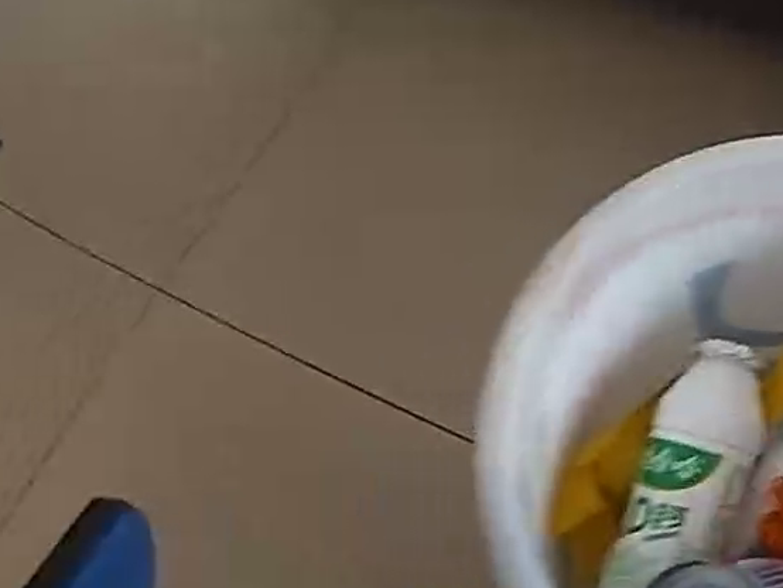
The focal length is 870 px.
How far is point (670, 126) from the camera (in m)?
0.645
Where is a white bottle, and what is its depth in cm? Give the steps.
Location: (703, 450)
Endpoints: (633, 489), (734, 523)
Apparent size = √((734 - 633)² + (523 - 489)²) = 107 px
True size ≈ 3.4 cm
Depth = focal length · true size / apparent size = 870 · 3.4 / 107 = 27.6 cm
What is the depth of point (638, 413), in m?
0.290
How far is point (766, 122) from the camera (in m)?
0.642
